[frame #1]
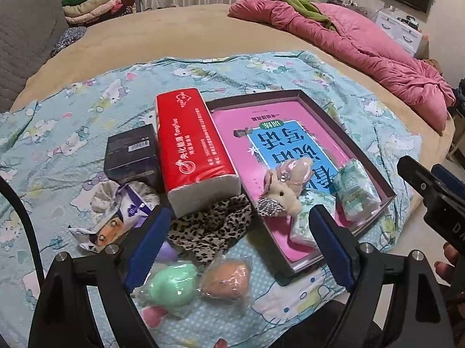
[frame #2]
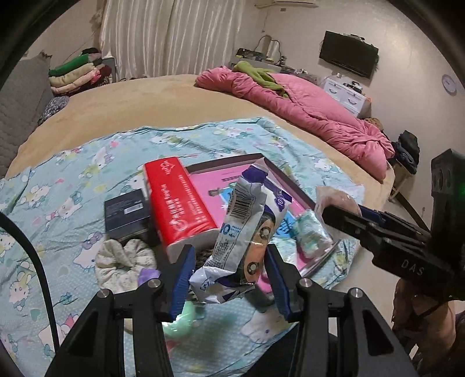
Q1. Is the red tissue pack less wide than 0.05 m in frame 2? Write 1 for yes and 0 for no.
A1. 0

